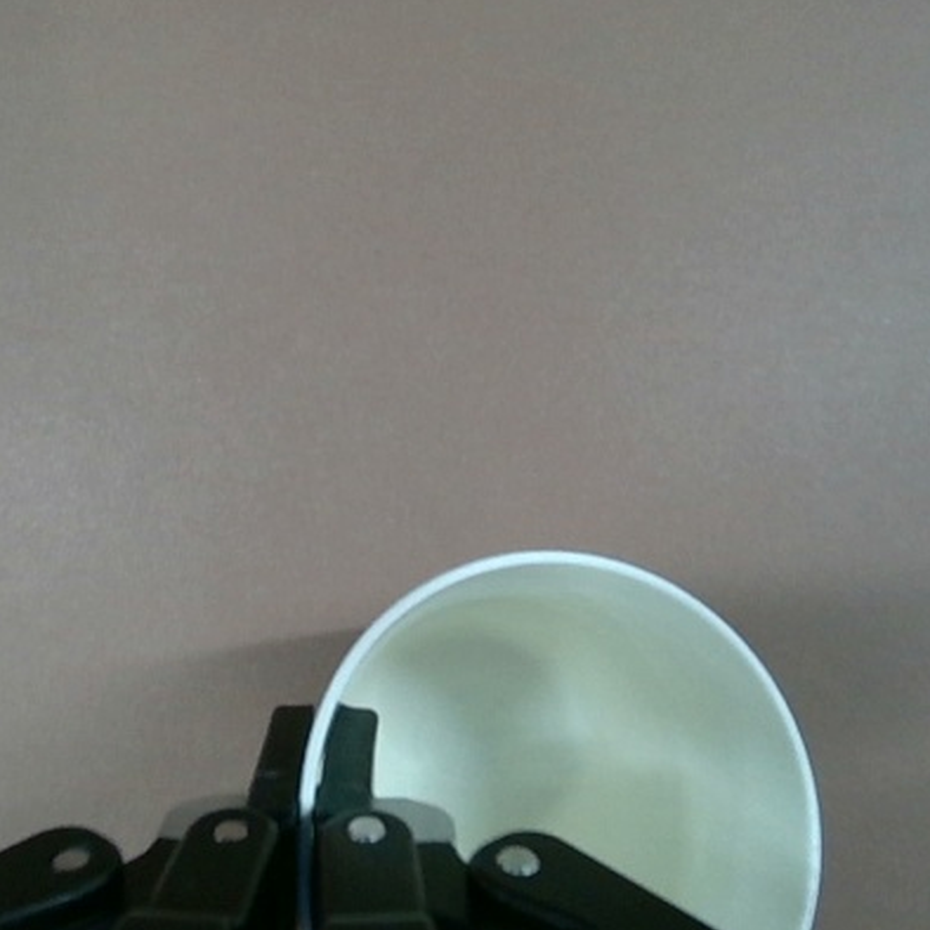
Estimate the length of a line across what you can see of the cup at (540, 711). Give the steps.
Physical size ≈ 7.7 cm
Endpoints: (353, 650), (815, 802)
Apparent size = √((815 - 353)² + (802 - 650)²) = 486 px
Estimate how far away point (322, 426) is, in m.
0.219
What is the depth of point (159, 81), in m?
0.227
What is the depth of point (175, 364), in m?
0.220
